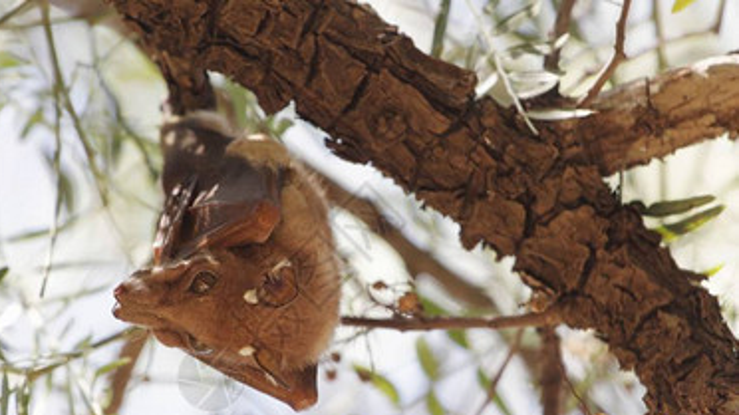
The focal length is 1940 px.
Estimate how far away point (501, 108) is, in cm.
65.8
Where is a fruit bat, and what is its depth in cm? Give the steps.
Position in the image: (239, 261)
Endpoints: (201, 114), (293, 408)
Span in the image = √((293 - 201)² + (408 - 114)²) = 308 px
Actual span ≈ 10.0 cm
Depth = focal length · actual span / span in the image = 1940 · 10.0 / 308 = 63.0 cm
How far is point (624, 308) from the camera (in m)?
0.656
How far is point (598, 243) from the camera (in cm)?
65.5
